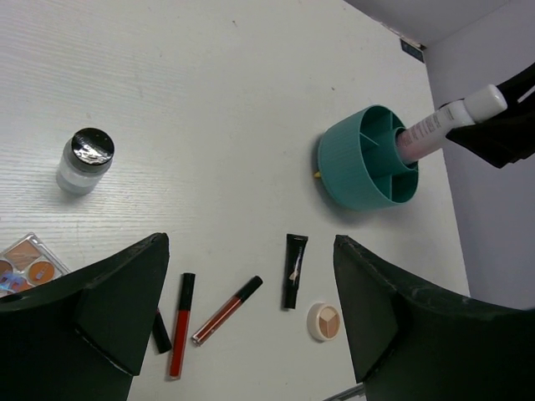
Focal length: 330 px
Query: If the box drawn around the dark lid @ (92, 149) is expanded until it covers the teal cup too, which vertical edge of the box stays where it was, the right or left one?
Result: left
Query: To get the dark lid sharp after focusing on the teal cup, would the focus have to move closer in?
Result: yes
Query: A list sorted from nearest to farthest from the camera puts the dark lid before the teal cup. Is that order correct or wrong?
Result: correct
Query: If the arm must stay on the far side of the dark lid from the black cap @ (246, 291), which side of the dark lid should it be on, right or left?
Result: left
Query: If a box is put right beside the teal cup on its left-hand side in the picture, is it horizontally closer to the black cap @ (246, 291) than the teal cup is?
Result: yes
